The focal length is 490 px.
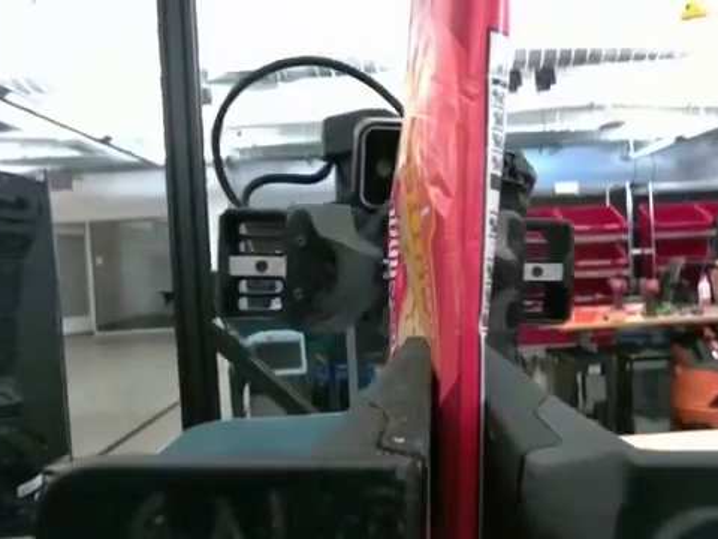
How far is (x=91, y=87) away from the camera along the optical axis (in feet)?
12.111

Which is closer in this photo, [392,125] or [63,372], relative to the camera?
[392,125]

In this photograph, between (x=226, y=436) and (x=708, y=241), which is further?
(x=708, y=241)

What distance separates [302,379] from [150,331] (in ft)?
7.635

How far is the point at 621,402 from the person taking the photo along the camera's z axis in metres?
2.484

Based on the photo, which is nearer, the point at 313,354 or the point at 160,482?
the point at 160,482

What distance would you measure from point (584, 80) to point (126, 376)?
4394mm

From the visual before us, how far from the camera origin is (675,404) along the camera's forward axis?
2.494 metres

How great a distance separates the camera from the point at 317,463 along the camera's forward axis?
35 mm

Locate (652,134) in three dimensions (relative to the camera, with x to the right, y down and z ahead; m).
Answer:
(2.650, -1.222, 4.203)

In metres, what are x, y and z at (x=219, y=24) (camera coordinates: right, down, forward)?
(-0.974, -1.709, 3.427)

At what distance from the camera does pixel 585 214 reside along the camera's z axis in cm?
391.1

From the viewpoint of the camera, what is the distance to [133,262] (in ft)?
13.845

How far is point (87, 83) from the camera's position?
3.645 metres

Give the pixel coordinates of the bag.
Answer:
[450,178]

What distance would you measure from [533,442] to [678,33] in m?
4.531

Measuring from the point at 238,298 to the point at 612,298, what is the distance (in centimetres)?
327.3

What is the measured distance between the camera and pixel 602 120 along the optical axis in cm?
415.1
